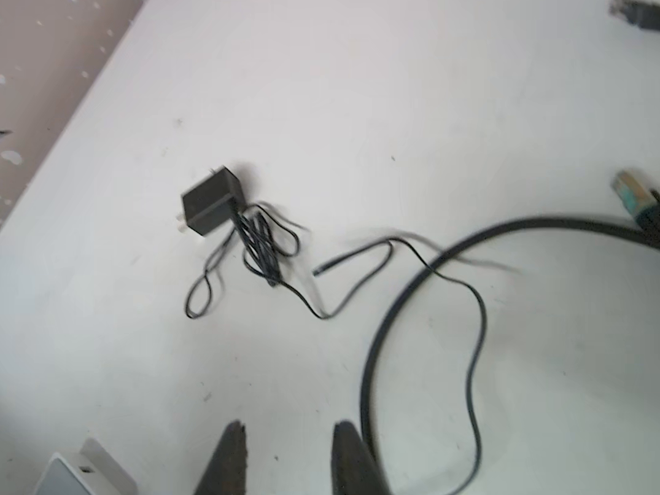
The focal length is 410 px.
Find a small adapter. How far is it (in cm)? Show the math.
Position in the image: (210, 202)
Endpoints: (186, 221), (240, 183)
Size in pixels = sqrt((240 - 186)**2 + (221 - 183)**2) = 66 px
Real size ~ 5.5 cm
Distance = focal length * real size / size in pixels = 410 * 5.5 / 66 = 34.2 cm
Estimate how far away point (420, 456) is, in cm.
22.3
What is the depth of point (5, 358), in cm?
43.3
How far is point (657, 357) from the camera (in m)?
0.20
